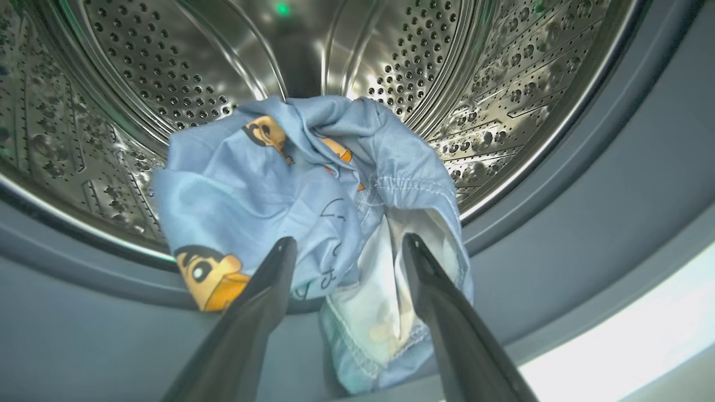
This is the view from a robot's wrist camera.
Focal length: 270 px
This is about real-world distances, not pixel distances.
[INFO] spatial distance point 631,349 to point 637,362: 1.6cm.
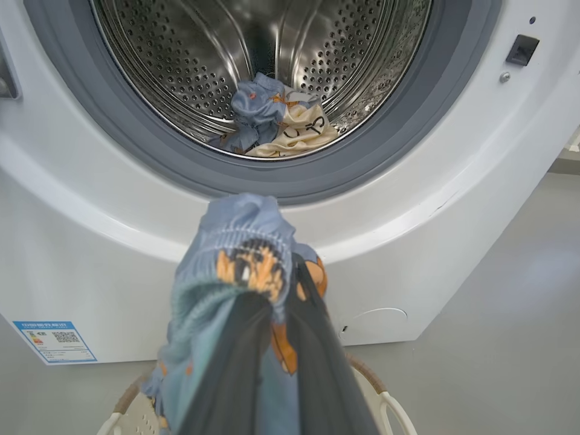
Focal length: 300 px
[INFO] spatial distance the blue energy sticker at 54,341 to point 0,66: 31.5cm.
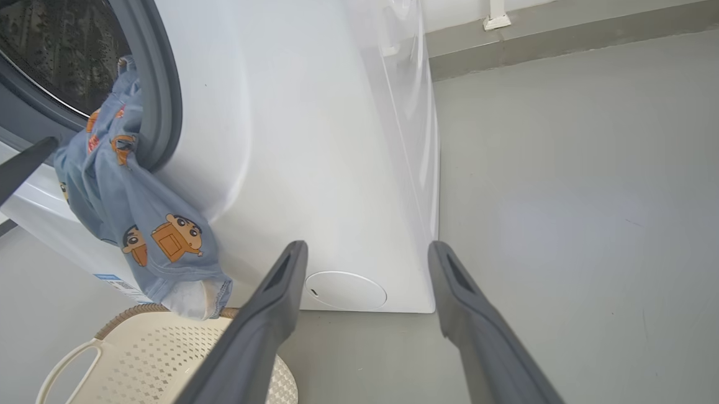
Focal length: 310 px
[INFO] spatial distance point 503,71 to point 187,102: 76.3cm.
